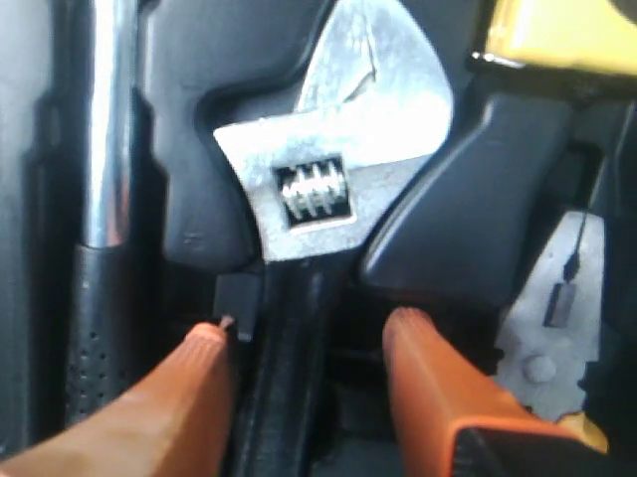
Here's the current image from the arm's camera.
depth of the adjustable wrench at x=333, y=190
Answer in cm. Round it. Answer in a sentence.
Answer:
The range from the camera to the adjustable wrench at x=333, y=190 is 11cm.
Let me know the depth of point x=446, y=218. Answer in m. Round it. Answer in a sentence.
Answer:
From where the picture was taken, point x=446, y=218 is about 0.11m away.
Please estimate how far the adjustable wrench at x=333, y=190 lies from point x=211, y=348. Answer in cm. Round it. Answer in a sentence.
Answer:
The distance from the adjustable wrench at x=333, y=190 to point x=211, y=348 is 4cm.
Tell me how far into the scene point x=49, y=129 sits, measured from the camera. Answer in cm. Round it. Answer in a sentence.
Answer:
Looking through the camera, point x=49, y=129 is about 11cm away.
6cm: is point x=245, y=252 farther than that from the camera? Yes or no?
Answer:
Yes.
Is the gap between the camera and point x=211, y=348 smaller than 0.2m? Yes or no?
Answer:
Yes.
